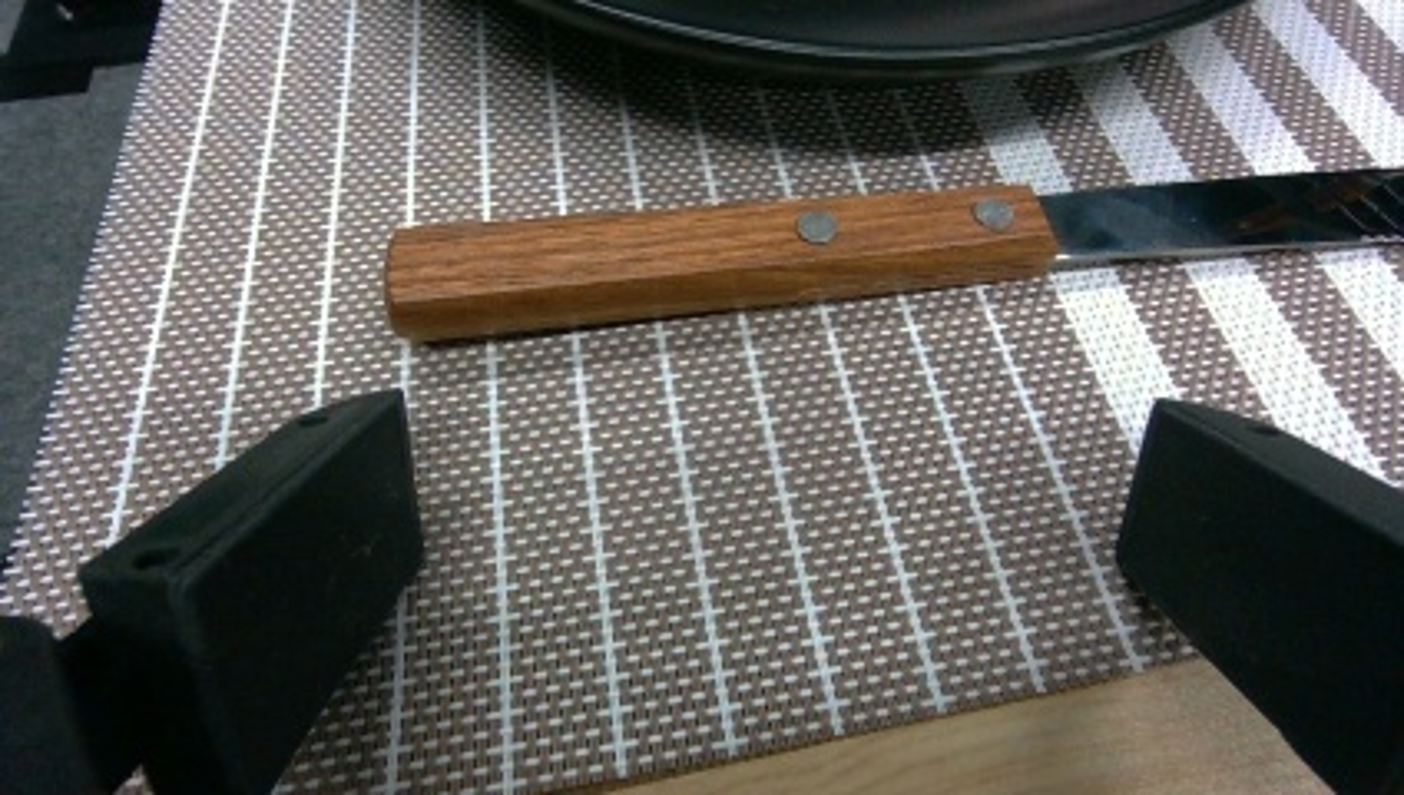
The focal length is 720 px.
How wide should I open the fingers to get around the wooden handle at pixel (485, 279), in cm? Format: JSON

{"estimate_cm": 1.5}

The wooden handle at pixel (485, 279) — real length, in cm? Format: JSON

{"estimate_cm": 9.6}

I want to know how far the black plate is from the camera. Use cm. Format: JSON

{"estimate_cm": 11.5}

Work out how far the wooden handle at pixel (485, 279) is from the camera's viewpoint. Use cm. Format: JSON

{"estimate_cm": 9.8}

